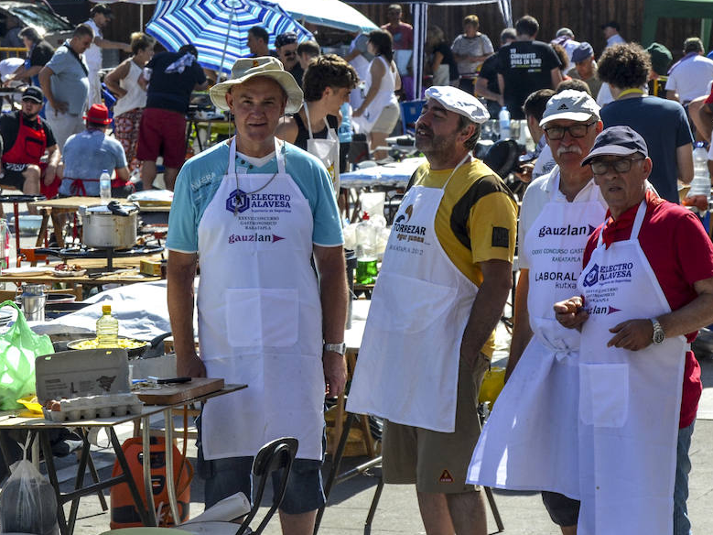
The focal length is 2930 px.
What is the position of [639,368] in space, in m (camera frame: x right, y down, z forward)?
(0.84, 0.30, 8.70)

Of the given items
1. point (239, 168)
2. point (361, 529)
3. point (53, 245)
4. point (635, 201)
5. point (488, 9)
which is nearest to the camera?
point (635, 201)

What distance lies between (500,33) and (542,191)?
47.6 metres

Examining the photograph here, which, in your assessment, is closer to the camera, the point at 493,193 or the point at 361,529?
the point at 493,193

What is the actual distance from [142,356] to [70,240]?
962 cm

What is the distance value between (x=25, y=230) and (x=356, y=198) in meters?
4.05

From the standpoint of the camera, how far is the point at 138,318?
13596mm

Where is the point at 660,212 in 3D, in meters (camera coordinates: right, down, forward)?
(0.92, -0.17, 8.83)

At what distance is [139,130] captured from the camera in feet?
91.8

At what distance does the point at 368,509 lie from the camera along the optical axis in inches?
511

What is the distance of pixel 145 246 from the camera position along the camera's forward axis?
16.3 metres

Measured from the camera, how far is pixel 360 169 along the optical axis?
24462 mm

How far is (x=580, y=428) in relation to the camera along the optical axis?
29.5 ft

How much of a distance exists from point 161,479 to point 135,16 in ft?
168

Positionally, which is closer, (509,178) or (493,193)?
(493,193)

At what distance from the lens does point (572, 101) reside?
392 inches

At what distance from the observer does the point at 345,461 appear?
14.5m

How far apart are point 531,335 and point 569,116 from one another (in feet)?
2.71

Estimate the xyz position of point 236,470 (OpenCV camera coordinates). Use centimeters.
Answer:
(-43, 73, 1058)

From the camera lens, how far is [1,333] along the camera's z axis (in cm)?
1040

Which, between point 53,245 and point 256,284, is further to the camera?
point 53,245

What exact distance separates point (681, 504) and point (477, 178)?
184cm

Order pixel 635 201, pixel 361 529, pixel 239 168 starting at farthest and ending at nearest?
1. pixel 361 529
2. pixel 239 168
3. pixel 635 201
